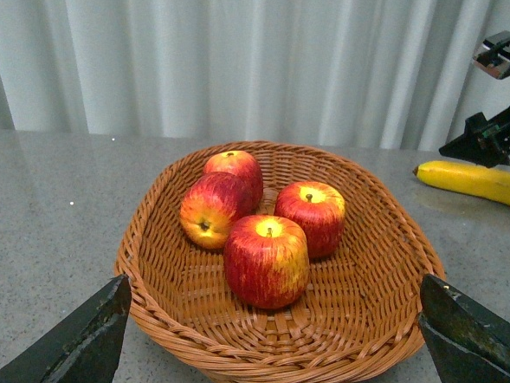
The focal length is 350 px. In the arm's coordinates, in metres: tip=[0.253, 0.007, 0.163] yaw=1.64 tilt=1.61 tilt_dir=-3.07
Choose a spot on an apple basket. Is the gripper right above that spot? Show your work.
Apple basket: at (351, 327)
Spot straight below the gripper: below the picture
Error right in the picture ≈ 0.081 m
Error up in the picture ≈ 0.107 m
Picture right, in the arm's axes = (cos(yaw), sin(yaw)) = (cos(1.64), sin(1.64)) = (-0.069, 0.998)
Picture up, in the arm's axes = (-sin(yaw), cos(yaw)) = (-0.998, -0.069)
Move = error right × picture right + error up × picture up = 0.081 × (-0.069, 0.998) + 0.107 × (-0.998, -0.069) = (-0.112, 0.073) m
New position = tip + move = (0.253, 0.007) + (-0.112, 0.073) = (0.141, 0.080) m
Length of the move = √((-0.112)² + 0.073²) = 0.134 m
Lined up (within 0.02 m)? 0.134 ≥ 0.02, so no
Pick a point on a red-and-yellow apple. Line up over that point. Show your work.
Red-and-yellow apple: at (218, 198)
Spot straight below the gripper: below the picture
Error right in the picture ≈ -0.024 m
Error up in the picture ≈ 0.196 m
Picture right, in the arm's axes = (cos(yaw), sin(yaw)) = (cos(1.64), sin(1.64)) = (-0.069, 0.998)
Picture up, in the arm's axes = (-sin(yaw), cos(yaw)) = (-0.998, -0.069)
Move = error right × picture right + error up × picture up = -0.024 × (-0.069, 0.998) + 0.196 × (-0.998, -0.069) = (-0.194, -0.037) m
New position = tip + move = (0.253, 0.007) + (-0.194, -0.037) = (0.059, -0.030) m
Length of the move = √((-0.194)² + (-0.037)²) = 0.197 m
Already lined up (within 0.02 m)? 0.197 ≥ 0.02, so no
